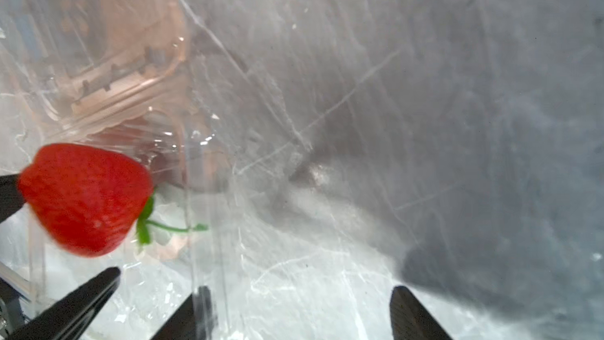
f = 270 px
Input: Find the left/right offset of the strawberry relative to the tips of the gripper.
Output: Left 8.5 centimetres
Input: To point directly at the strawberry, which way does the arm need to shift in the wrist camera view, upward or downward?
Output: Up
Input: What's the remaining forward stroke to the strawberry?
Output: 2.6 centimetres
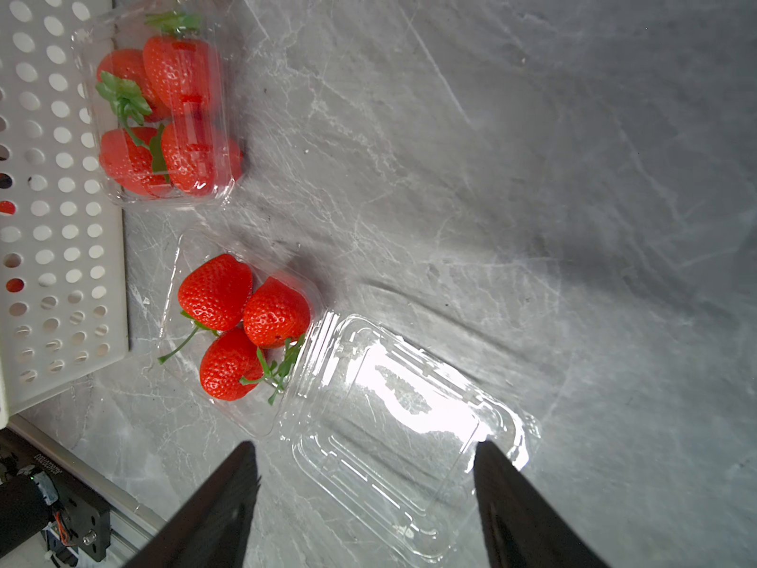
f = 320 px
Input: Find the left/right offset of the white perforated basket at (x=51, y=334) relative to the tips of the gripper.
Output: Left 22.4 centimetres
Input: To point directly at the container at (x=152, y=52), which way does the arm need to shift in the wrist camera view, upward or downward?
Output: Up
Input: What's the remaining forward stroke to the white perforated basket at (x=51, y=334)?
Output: 12.0 centimetres
